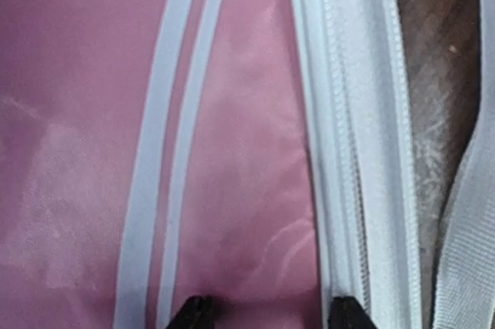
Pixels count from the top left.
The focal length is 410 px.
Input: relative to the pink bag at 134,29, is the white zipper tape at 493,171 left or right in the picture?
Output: right
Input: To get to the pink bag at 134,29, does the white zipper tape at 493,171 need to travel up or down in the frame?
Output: up
